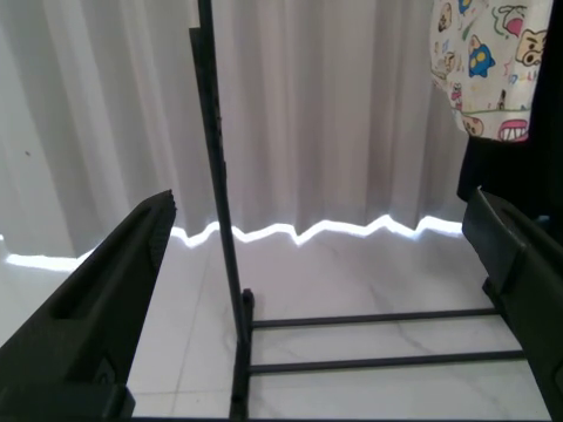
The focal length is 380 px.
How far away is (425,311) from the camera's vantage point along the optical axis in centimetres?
102.8

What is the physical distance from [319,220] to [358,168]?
0.247 metres

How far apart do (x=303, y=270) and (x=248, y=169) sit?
1.214ft

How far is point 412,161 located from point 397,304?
0.461 m

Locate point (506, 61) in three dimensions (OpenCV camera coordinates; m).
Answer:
(0.320, -0.213, 0.534)

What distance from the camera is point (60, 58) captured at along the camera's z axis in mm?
1062

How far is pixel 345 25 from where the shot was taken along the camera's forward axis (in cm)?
104.1

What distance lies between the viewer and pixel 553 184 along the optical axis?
2.202 feet

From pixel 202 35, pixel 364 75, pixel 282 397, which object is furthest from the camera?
pixel 364 75

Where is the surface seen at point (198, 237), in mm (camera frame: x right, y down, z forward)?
(-277, 91, 1308)

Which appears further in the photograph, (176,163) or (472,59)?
(176,163)

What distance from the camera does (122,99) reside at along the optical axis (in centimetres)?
112.7

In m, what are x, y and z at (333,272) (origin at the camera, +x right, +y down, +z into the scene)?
(0.163, 0.191, 1.172)

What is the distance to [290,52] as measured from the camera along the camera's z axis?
1.078 metres

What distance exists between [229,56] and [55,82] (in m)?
0.493

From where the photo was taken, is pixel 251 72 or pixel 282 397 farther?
pixel 251 72

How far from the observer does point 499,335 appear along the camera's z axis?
95.8 centimetres

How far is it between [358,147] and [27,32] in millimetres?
967

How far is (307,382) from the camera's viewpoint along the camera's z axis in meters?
0.852

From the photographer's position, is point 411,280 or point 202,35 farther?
point 411,280

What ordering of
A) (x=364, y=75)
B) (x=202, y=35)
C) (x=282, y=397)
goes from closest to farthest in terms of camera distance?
1. (x=202, y=35)
2. (x=282, y=397)
3. (x=364, y=75)

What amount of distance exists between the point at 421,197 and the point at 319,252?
39.7cm

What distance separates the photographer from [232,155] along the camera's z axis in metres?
1.212
